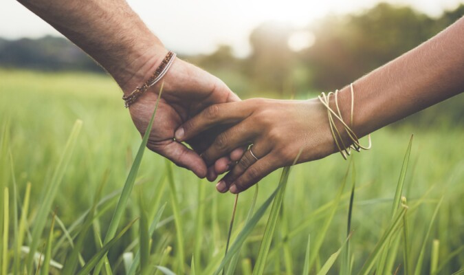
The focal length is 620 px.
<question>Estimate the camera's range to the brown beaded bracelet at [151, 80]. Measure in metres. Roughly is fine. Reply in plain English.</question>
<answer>The z-distance from the camera to the brown beaded bracelet at [151, 80] is 0.60 m.</answer>
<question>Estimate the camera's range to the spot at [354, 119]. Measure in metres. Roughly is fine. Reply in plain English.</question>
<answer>The z-distance from the camera to the spot at [354, 119] is 0.56 m.</answer>
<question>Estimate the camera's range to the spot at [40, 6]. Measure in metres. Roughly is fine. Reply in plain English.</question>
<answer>The z-distance from the camera to the spot at [40, 6] is 0.54 m.</answer>
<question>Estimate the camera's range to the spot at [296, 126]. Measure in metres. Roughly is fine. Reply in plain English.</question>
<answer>The z-distance from the camera to the spot at [296, 126] is 0.57 m.</answer>
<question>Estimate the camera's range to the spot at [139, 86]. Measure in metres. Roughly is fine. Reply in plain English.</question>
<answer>The z-distance from the camera to the spot at [139, 86] is 0.61 m.</answer>
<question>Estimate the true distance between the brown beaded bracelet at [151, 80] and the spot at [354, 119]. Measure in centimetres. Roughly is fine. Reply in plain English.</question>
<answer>The straight-line distance between the brown beaded bracelet at [151, 80] and the spot at [354, 119] is 20 cm.</answer>
